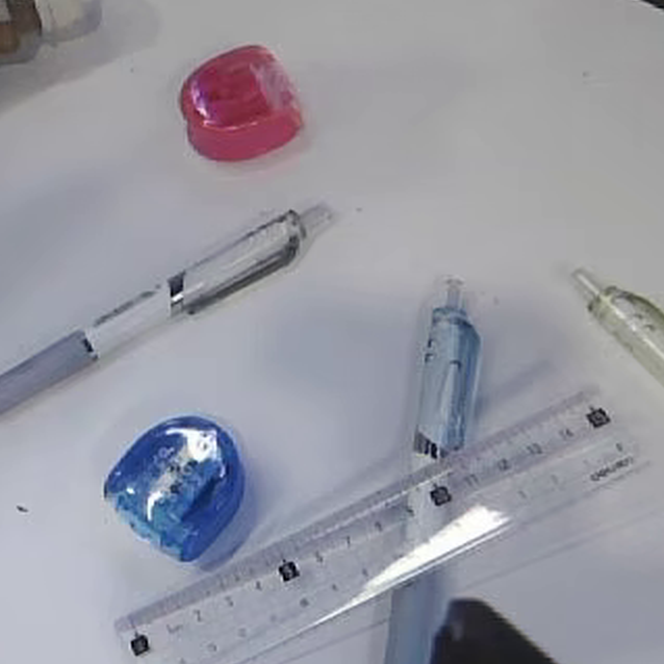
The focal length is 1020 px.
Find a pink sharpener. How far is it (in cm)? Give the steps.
Pixel: (238, 103)
Endpoints: (188, 126), (291, 85)
Apparent size = √((291 - 188)² + (126 - 85)²) = 111 px
Actual size ≈ 3.9 cm
Depth = focal length × actual size / apparent size = 1020 × 3.9 / 111 = 35.8 cm
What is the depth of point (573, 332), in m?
0.32
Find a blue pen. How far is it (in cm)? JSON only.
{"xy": [452, 359], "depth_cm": 31.8}
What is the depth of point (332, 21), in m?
0.39
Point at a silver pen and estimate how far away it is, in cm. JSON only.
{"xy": [275, 244], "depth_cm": 34.5}
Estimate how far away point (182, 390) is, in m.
0.34
